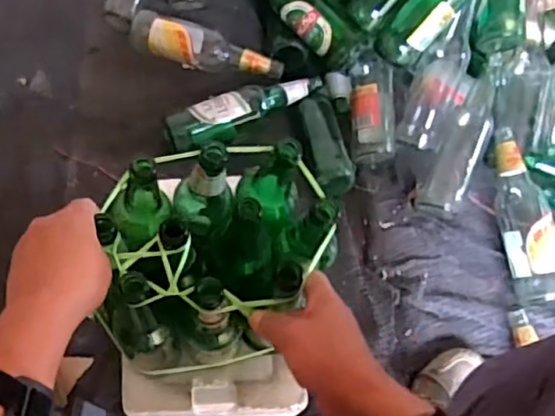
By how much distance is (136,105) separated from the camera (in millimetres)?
1029

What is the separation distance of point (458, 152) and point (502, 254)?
16.8 cm

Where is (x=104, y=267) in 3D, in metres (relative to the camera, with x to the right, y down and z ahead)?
(-0.140, 0.048, 0.485)

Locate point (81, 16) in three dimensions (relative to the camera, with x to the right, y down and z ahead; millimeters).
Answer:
(-356, -347, 1099)

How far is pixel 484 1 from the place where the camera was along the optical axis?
3.367 ft

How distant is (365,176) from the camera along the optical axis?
1.07m

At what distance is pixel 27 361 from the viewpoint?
1.267 feet

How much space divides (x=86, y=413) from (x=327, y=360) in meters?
0.18

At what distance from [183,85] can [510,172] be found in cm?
52.5

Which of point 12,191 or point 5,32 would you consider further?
point 5,32

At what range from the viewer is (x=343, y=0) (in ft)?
3.35

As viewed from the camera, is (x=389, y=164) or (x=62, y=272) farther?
(x=389, y=164)

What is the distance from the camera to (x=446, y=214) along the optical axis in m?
1.02

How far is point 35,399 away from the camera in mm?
372

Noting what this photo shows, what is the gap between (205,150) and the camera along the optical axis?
59.0 centimetres

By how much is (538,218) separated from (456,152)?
15.0 cm

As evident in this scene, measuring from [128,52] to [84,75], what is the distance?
87 mm

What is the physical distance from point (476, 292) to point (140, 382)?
1.752 ft

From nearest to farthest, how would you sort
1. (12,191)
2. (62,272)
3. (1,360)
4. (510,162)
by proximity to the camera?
(1,360) < (62,272) < (12,191) < (510,162)

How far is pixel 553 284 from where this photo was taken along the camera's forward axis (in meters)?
0.97

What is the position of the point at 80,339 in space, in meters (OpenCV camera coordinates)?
(-0.289, 0.193, 0.869)

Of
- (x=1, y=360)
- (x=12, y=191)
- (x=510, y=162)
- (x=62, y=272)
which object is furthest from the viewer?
(x=510, y=162)

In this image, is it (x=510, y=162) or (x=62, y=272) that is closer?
(x=62, y=272)
